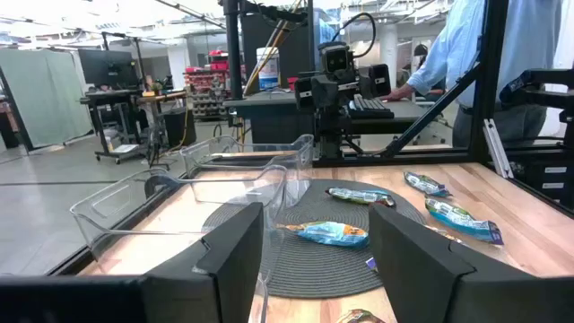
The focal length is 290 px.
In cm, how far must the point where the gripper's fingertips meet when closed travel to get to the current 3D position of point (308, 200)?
46.5

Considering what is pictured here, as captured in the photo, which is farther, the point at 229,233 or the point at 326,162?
the point at 326,162

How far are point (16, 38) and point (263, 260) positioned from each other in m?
5.897

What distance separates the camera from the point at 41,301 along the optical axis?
0.035 m

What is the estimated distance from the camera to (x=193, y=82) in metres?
4.440

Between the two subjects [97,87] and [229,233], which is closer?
[229,233]

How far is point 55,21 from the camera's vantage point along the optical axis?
166.95 inches

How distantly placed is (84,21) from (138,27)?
0.790 metres

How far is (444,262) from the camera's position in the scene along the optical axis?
0.207 feet

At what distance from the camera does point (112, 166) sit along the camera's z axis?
3418mm

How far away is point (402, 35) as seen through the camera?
3827mm

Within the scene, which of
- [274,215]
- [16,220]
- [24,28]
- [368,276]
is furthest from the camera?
[24,28]

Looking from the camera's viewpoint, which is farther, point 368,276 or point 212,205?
point 212,205

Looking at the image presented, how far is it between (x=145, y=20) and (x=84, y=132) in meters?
1.897

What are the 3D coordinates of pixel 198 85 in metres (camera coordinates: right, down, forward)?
(-1.393, -1.211, 4.451)

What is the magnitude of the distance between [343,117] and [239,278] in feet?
2.210

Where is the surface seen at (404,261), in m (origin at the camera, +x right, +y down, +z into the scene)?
(0.031, 0.026, 0.078)

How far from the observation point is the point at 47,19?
4221mm

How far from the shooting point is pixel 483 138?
0.714m

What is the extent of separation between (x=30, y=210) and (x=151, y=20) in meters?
3.199

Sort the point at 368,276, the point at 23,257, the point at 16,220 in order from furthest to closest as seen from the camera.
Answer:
1. the point at 16,220
2. the point at 23,257
3. the point at 368,276

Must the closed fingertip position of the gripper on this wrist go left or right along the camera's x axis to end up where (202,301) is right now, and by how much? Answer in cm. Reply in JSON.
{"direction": "left", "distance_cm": 2.5}

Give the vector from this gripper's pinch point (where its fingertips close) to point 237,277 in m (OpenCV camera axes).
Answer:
(-0.023, 0.009, -0.039)

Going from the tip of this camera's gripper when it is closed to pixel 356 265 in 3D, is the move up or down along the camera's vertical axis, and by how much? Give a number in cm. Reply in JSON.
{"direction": "down", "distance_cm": 11.0}

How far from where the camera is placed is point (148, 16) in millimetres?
4338

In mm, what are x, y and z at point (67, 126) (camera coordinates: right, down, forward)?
(-2946, -500, 3820)

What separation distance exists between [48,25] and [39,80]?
1.368 meters
